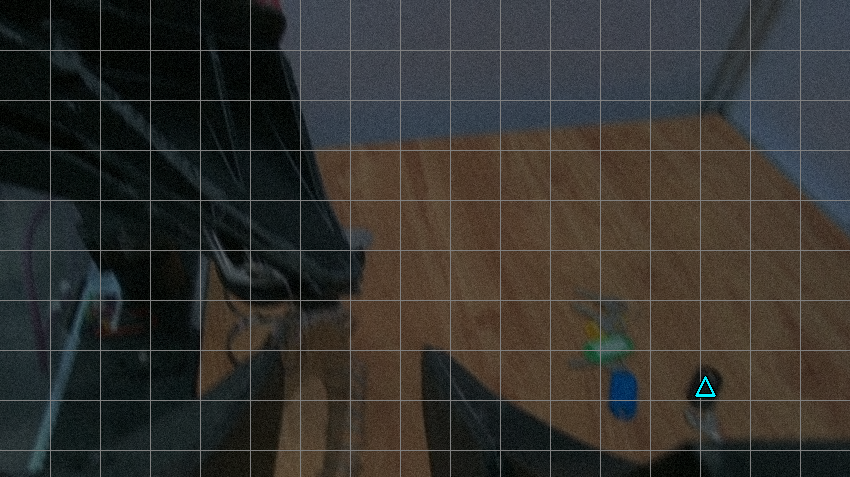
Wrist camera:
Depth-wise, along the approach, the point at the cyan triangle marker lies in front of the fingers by 16 centimeters.
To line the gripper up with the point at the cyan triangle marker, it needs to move 31 centimeters to the right.
